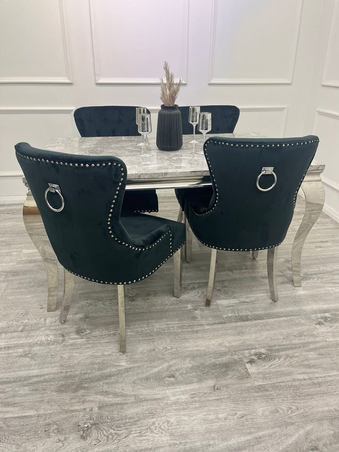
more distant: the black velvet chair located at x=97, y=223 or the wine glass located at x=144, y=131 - the wine glass
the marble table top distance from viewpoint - 232 cm
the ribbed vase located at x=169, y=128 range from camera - 255 cm
